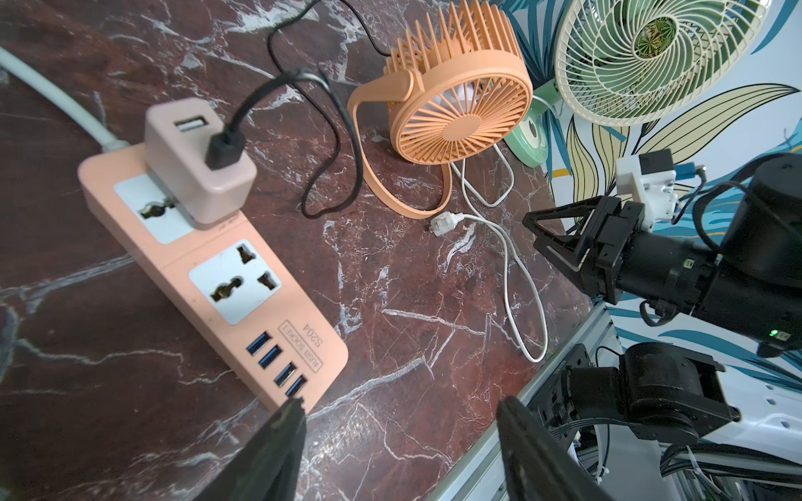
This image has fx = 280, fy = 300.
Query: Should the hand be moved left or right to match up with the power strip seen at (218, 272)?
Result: left
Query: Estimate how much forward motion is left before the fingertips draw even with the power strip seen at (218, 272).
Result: 6.6 centimeters
